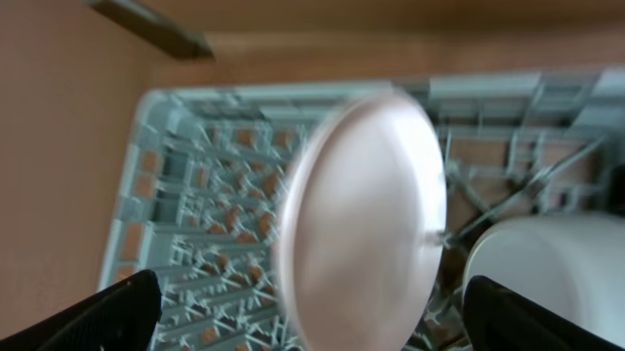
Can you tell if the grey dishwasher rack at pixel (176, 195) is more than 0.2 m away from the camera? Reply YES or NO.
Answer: YES.
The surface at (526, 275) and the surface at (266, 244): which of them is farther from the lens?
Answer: The surface at (266, 244).
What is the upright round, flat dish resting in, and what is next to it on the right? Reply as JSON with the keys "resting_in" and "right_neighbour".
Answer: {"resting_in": "grey lattice rack", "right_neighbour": "rounded white object"}
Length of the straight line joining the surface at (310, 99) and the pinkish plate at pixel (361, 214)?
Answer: ~0.121 m.
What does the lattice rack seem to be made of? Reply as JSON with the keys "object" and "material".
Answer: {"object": "lattice rack", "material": "plastic"}
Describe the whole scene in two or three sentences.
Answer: A pale pinkish plate stands on edge in a grey lattice rack, with a rounded white object to its right. The rack sits against brown surroundings, and two dark gripper fingers reach in from the bottom of the view. The picture is somewhat blurry.
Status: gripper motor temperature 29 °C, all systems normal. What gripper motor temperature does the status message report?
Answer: The gripper motor temperature is 29 °C.
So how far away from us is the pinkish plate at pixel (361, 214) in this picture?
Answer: ~0.240 m.
